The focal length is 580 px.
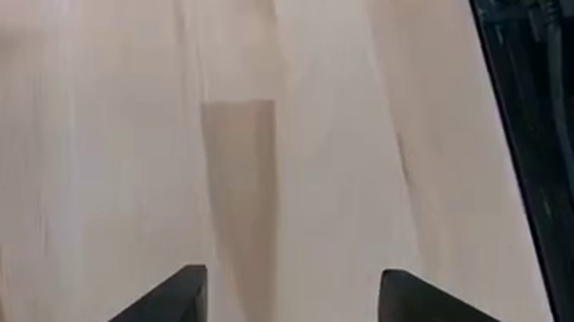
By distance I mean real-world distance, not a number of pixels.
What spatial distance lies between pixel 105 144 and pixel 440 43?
15.9 cm

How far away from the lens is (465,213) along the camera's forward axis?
0.25 metres

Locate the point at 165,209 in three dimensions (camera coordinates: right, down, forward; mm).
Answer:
(-48, 19, 224)

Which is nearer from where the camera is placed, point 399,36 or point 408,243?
point 408,243

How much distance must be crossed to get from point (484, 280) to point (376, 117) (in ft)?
0.27

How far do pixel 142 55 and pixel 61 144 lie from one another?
5.1cm

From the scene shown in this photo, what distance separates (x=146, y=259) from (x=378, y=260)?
0.09m

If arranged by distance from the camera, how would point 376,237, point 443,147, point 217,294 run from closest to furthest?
point 217,294 < point 376,237 < point 443,147

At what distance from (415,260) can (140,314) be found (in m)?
0.17

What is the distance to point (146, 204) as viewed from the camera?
0.732 ft

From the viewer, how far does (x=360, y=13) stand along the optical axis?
27.3cm

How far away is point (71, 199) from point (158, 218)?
0.03 meters

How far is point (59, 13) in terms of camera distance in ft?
0.80

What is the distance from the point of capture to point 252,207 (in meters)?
0.23

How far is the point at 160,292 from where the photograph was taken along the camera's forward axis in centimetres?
9.0

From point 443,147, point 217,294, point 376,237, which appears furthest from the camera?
point 443,147

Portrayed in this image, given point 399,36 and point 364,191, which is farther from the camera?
point 399,36

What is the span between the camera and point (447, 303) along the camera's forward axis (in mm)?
90

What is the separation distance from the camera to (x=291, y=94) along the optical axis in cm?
25.1

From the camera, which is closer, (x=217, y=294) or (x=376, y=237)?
(x=217, y=294)

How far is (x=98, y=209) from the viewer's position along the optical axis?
0.717 ft

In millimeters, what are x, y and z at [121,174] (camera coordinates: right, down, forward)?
(-66, 5, 225)

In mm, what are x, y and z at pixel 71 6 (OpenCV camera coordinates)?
(-93, -67, 246)
